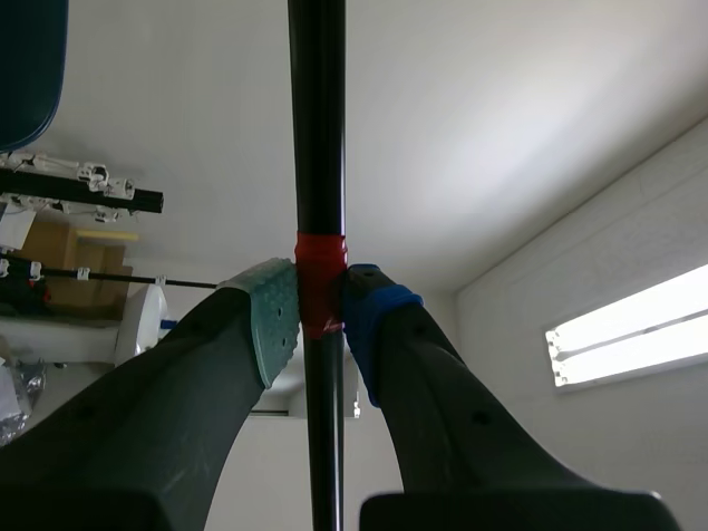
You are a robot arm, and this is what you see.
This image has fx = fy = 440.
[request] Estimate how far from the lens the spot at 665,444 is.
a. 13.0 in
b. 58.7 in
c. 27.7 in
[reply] b
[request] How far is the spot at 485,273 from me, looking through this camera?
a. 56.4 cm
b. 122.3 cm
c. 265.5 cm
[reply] c
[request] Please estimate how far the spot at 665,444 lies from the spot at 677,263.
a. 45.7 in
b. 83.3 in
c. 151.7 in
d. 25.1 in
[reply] d
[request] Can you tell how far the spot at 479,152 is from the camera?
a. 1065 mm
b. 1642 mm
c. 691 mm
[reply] b
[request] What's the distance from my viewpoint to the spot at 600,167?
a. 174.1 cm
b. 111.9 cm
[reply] a
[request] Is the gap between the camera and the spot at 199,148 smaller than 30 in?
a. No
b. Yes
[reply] a
